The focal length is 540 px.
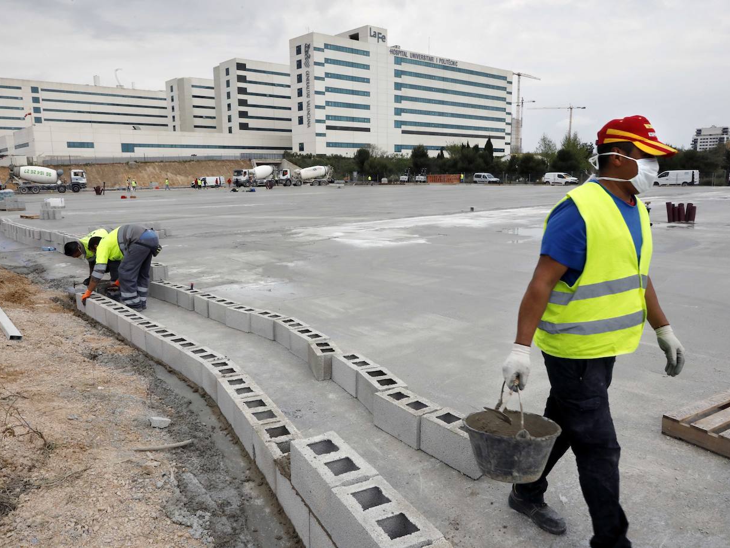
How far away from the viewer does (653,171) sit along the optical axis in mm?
2548

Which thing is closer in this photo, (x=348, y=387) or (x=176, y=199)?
(x=348, y=387)

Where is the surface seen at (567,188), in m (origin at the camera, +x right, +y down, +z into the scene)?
(18.77, -7.92, 50.05)

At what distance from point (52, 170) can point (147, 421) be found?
56.2 meters

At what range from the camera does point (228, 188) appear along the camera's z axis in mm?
61771

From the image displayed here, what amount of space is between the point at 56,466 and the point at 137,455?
18.6 inches

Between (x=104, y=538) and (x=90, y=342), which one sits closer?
(x=104, y=538)

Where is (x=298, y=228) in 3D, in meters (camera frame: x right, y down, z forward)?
(-2.09, -1.41, 16.68)

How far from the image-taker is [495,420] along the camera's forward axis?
268 centimetres

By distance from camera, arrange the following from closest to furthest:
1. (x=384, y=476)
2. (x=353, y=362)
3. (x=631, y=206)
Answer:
(x=631, y=206) → (x=384, y=476) → (x=353, y=362)

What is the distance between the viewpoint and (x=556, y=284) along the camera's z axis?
2451 millimetres

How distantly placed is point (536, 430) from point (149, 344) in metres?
4.46

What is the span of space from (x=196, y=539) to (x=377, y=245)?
10406 millimetres

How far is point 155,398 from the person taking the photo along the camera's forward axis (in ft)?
15.3

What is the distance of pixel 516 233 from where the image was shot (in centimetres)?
1516

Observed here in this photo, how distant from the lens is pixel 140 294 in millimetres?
7537

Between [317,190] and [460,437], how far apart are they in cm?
4705

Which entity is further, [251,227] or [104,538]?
[251,227]

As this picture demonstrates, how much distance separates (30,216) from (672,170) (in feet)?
186

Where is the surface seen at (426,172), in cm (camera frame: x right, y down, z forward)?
(866, -1428, 7566)

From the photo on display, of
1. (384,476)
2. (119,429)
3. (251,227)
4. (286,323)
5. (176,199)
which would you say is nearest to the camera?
(384,476)

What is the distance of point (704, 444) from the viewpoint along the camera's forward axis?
353cm

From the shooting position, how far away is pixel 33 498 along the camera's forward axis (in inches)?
119
